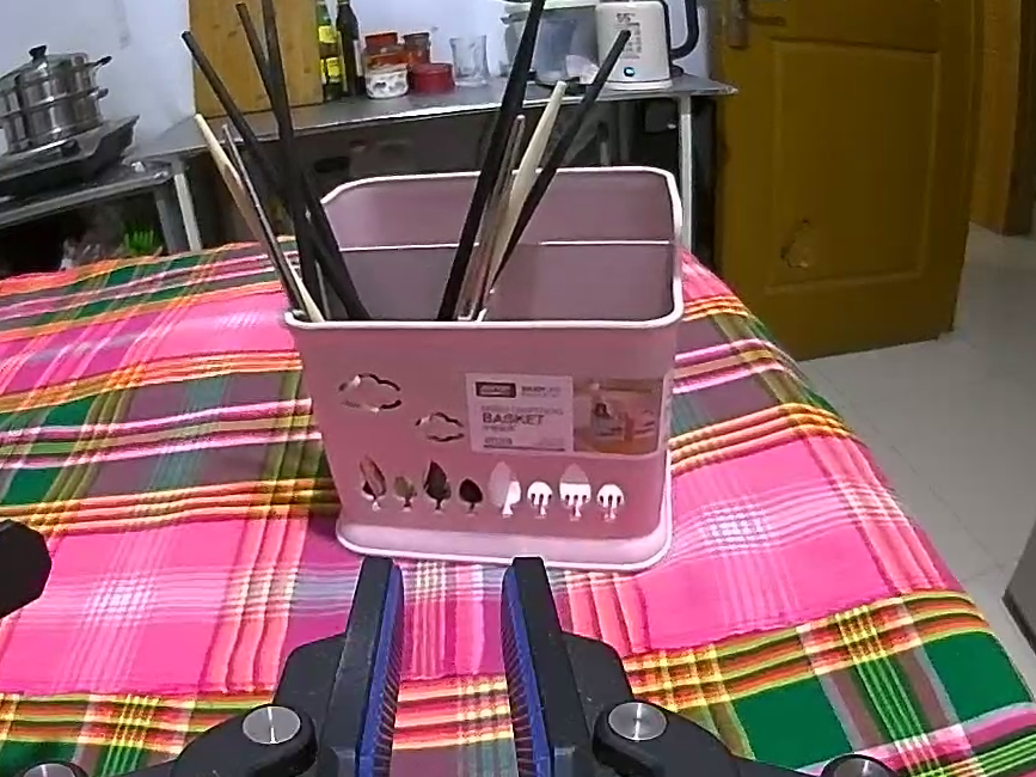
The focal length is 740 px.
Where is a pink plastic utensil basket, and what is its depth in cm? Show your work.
Position in the image: (512, 418)
Edges: (298, 352), (672, 370)
Span in pixels = √((672 − 298)² + (370 − 352)²) = 374 px
True span ≈ 13.6 cm
Depth = focal length × true span / span in pixels = 740 × 13.6 / 374 = 26.9 cm
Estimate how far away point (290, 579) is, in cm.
30.3
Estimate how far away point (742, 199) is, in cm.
150.2
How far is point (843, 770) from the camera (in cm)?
6.6
